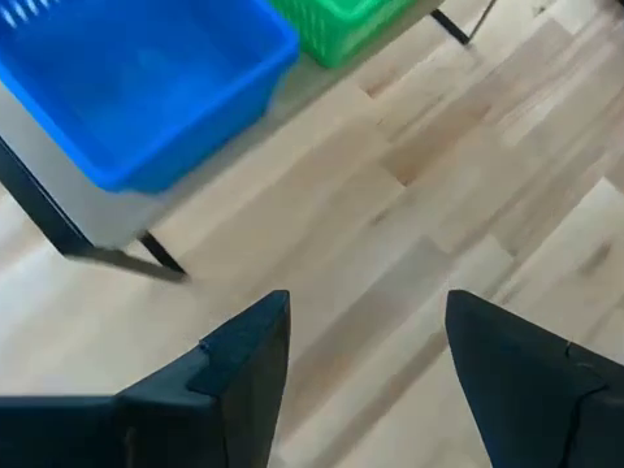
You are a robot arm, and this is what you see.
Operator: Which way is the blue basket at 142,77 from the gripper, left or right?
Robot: left
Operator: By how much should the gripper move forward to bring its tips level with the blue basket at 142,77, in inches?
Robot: 6.4 inches
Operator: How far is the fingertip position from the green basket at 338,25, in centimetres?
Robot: 16.2 centimetres
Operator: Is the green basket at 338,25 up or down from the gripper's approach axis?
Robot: up
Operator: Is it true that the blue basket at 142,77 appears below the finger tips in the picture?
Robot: no
